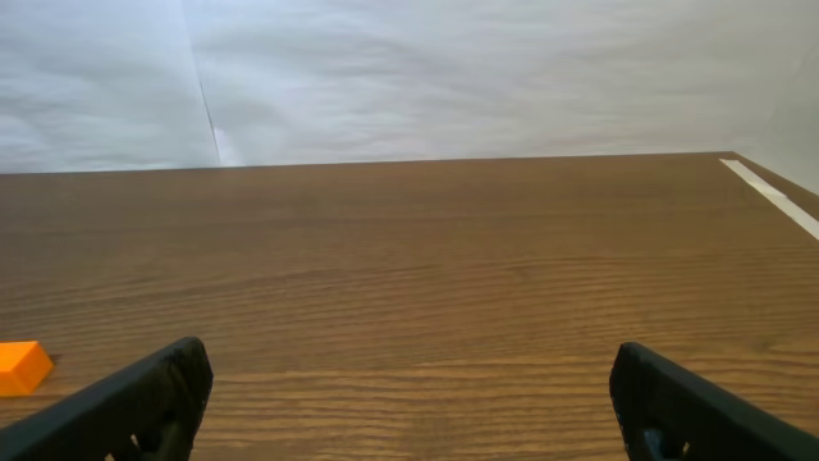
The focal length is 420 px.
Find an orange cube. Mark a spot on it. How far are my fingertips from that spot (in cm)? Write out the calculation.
Where the fingertips would meet: at (412, 359), depth ≈ 9.8 cm
Orange cube: at (27, 365), depth ≈ 28.8 cm
Forward = object depth - fingertip depth = 28.8 - 9.8 = 19.0 cm
Right of the fingertips ≈ -26.7 cm
Down from the fingertips ≈ 6.2 cm
Straight-line distance = sqrt(forward^2 + right^2 + down^2) = sqrt(19.0^2 + (-26.7)^2 + 6.2^2) = 33.4 cm
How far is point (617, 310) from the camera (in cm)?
35.5
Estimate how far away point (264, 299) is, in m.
0.372
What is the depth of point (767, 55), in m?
0.562
